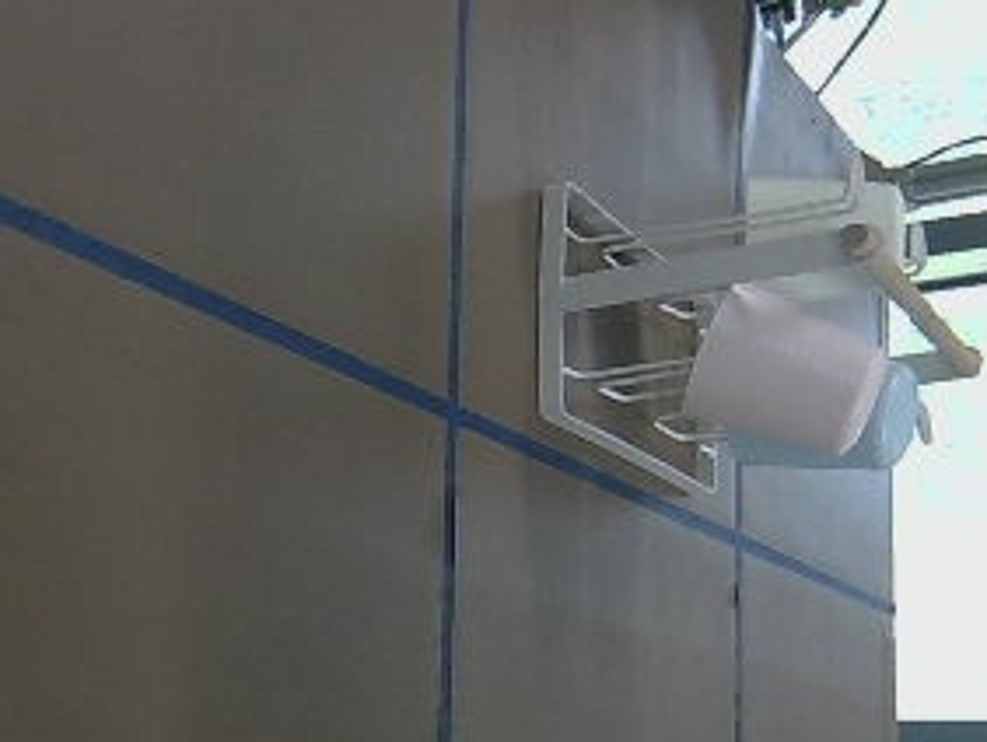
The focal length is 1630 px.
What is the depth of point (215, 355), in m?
0.635
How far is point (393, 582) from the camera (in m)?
0.736
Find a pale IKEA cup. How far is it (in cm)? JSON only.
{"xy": [778, 376], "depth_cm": 81.5}
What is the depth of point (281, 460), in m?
0.668
